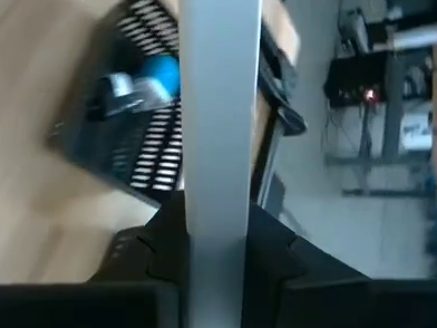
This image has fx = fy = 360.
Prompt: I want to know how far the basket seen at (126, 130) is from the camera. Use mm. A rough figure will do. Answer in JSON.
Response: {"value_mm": 311}

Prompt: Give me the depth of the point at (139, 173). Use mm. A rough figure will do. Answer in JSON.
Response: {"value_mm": 313}

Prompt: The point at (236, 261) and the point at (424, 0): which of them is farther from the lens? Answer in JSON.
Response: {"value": "point at (424, 0)"}

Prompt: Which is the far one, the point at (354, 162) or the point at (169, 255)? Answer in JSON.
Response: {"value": "point at (354, 162)"}

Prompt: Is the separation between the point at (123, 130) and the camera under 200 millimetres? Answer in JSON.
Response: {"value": false}

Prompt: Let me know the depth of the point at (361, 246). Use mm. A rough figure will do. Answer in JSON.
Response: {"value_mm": 3964}

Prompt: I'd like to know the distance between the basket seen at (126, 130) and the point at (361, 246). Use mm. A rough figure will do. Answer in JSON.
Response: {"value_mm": 4059}

